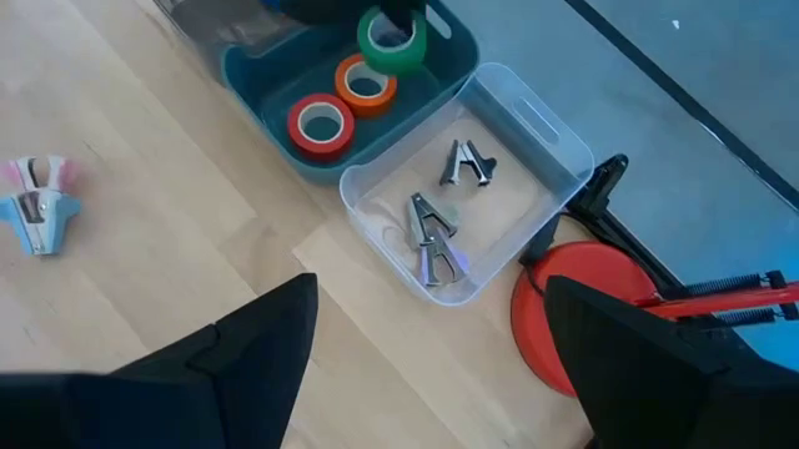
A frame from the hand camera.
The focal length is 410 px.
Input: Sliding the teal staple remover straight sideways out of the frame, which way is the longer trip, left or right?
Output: Right.
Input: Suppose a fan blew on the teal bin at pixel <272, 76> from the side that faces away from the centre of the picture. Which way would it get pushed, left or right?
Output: Right.
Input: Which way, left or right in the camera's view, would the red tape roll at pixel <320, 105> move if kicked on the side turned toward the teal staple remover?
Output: Right.
